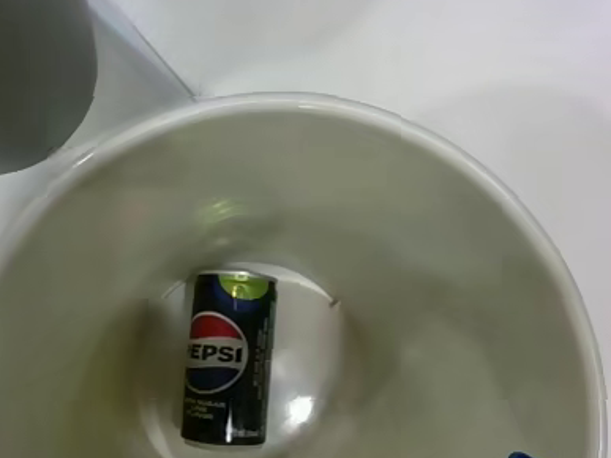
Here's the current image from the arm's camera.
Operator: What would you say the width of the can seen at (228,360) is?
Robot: 5.0 cm
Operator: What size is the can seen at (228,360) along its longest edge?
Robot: 10.0 cm
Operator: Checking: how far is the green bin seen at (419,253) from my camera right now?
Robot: 27.2 cm
